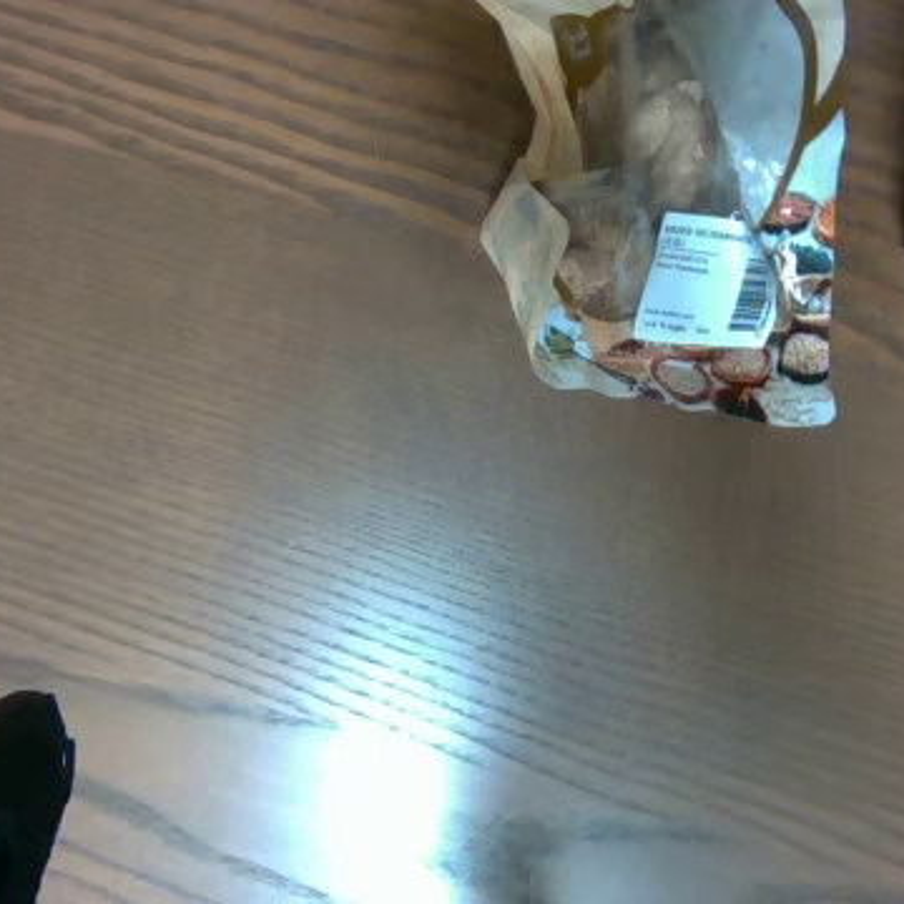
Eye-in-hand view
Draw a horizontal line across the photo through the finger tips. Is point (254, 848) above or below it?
In the photo, point (254, 848) is below the finger tips.
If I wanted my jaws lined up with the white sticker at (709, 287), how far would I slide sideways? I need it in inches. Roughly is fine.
3 in to the right or so.
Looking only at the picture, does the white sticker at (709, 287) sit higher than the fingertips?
Yes.
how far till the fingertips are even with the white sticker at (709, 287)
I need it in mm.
Approximately 183 mm.
